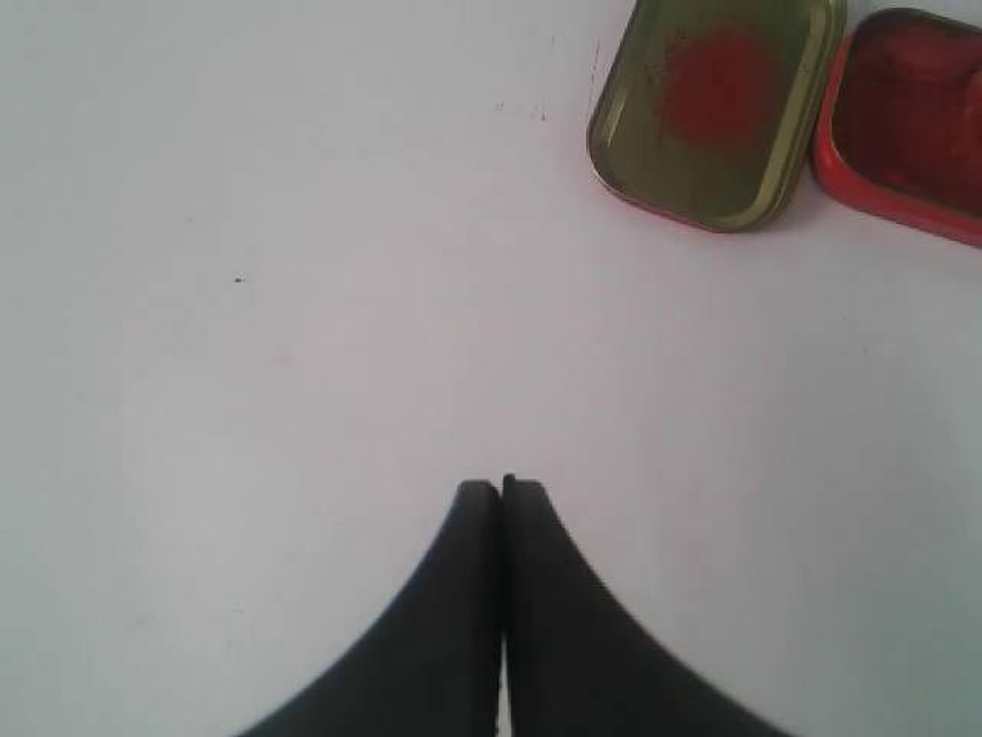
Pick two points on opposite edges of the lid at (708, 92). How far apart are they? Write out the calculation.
Actual size ≈ 9.3 cm
Edge pixels: (614, 63), (812, 125)
Size in the image = √((812 - 614)² + (125 - 63)²) = 207 px
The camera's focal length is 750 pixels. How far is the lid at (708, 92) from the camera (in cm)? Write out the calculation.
Depth = focal length · actual size / size in the image = 750 · 9.3 / 207 = 33.7 cm
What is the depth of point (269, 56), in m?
0.356
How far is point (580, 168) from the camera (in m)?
0.347
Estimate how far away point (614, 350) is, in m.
0.326
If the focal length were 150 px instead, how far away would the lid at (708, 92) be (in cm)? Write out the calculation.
Depth = focal length · actual size / size in the image = 150 · 9.3 / 207 = 6.7 cm
